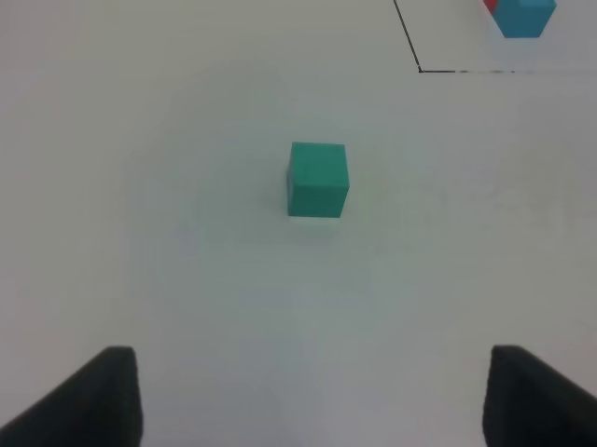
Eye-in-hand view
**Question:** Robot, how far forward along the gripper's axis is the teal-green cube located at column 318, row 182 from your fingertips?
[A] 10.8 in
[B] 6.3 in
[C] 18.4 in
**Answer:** A

